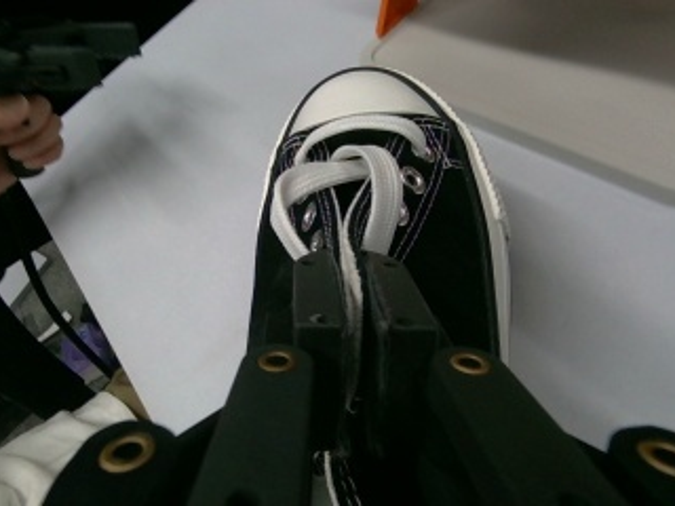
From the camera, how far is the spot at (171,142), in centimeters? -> 39.5 cm
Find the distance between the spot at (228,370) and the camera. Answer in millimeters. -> 256 mm
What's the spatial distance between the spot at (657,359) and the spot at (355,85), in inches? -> 6.5 in
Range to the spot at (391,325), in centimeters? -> 7.6 cm
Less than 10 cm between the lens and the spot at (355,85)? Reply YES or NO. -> NO
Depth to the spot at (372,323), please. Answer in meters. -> 0.085 m
